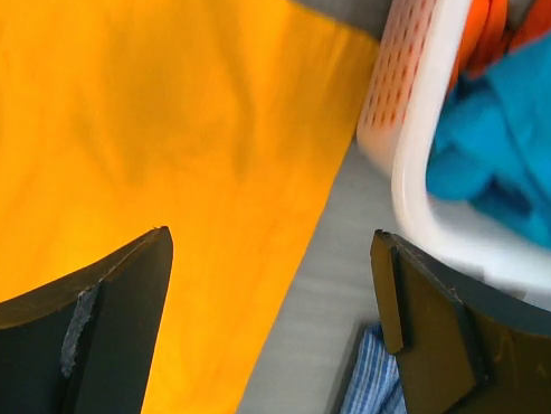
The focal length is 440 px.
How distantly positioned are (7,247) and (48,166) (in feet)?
0.141

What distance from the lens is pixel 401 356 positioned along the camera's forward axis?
12.4cm

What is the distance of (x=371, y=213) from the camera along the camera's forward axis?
27.9 cm

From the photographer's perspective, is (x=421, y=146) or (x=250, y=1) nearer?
(x=421, y=146)

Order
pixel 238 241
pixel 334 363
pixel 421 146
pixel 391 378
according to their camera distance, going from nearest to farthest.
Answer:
1. pixel 421 146
2. pixel 238 241
3. pixel 391 378
4. pixel 334 363

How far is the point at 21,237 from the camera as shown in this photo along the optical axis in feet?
0.683

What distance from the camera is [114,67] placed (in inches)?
8.17

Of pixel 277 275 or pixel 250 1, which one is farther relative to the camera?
pixel 277 275

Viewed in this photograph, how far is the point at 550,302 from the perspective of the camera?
13.84 inches

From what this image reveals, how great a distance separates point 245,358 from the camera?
269mm

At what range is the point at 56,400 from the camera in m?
0.076

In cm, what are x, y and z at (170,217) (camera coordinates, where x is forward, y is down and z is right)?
(23.4, 0.6, -5.6)

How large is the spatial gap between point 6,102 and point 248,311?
16.6 cm

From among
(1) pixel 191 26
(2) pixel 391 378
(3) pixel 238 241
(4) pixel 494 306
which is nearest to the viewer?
(4) pixel 494 306

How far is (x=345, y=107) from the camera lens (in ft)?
0.816

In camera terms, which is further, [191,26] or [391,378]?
[391,378]

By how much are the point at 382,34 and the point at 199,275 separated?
0.176 metres

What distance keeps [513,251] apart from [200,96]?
16.5 cm

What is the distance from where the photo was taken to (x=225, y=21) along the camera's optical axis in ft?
0.722

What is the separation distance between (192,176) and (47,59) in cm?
8.6

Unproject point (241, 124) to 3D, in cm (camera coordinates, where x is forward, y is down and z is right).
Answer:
(23.5, -4.4, -1.8)

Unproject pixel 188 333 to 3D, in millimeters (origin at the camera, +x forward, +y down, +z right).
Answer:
(251, 72, -49)

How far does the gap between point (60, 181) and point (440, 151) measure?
175 millimetres
